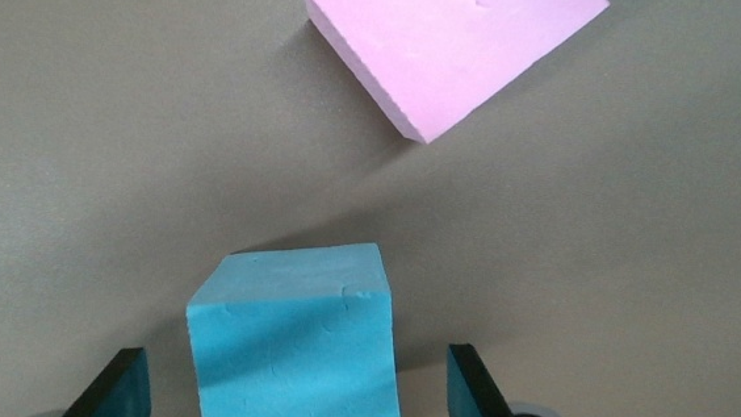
1. Using the camera on my hand, how far up or down is the pink block located at column 452, row 5 from where I point?
Options: 106 mm up | 106 mm down
106 mm up
2. Euclidean distance, fingertips → the light blue block located at column 297, row 376 in mm?
14 mm
3. Compute the depth of the pink block located at column 452, row 5 in camera coordinates.
Options: 90 mm | 206 mm | 60 mm | 136 mm
136 mm
4. Must the jaws be moved left so they line up with the pink block located at column 452, row 5?
Options: Yes | No
No
